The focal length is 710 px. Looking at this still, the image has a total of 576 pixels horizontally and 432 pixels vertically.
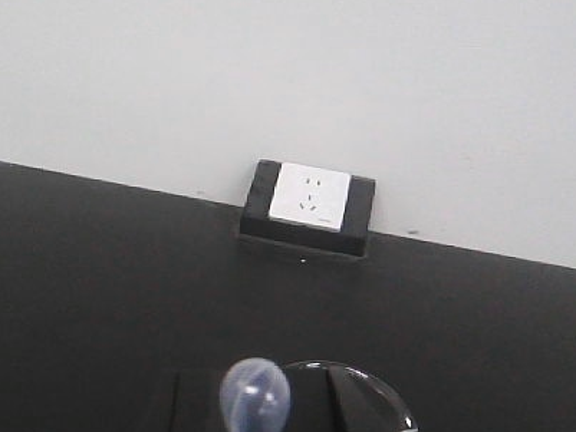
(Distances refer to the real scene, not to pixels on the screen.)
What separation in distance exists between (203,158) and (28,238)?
9.81 inches

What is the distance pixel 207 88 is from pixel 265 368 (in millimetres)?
766

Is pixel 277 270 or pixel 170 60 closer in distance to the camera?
pixel 277 270

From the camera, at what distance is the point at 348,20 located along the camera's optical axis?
0.80 meters

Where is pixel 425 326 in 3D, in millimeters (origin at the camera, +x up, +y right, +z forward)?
(-104, 129, 670)

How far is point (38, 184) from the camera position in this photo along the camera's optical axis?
863 mm

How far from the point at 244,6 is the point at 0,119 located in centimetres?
35.2

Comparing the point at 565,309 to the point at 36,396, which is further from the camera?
the point at 565,309

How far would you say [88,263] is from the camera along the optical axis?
68.6cm

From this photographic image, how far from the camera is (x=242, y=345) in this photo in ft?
1.93

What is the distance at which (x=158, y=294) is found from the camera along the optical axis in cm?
65.0

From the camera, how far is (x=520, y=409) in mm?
564

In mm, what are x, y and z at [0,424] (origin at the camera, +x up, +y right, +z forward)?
(-137, -188, 454)

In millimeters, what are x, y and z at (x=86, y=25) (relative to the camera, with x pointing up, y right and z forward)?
(229, -240, 843)

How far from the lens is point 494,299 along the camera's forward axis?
29.45 inches

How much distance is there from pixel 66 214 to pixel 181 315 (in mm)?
245

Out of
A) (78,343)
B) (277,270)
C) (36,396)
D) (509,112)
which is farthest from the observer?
(509,112)

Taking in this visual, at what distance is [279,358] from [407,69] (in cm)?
39.0

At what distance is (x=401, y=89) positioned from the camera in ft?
2.69

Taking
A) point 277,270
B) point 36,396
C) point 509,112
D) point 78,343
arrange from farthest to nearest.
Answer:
1. point 509,112
2. point 277,270
3. point 78,343
4. point 36,396

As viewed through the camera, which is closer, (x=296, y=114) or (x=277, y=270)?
(x=277, y=270)

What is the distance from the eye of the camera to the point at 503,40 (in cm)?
78.7

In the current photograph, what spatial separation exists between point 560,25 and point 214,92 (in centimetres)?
38.7
